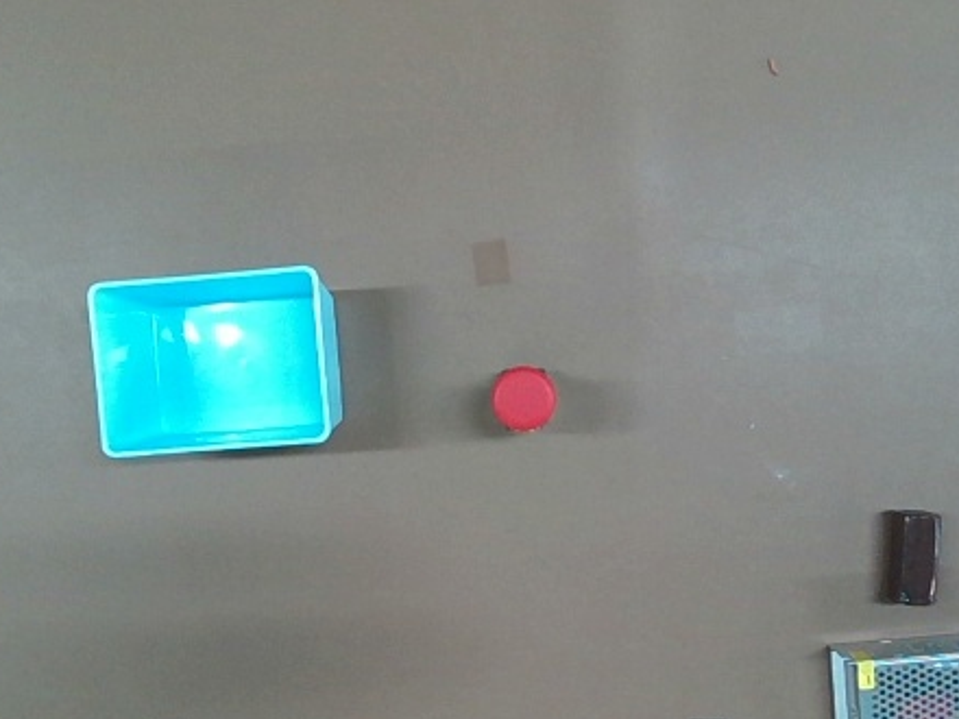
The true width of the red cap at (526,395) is 0.038 metres.
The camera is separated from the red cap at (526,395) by 0.508 metres.
